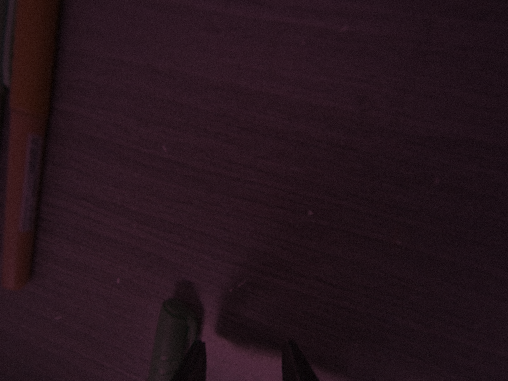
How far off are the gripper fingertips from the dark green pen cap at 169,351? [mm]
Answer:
32 mm
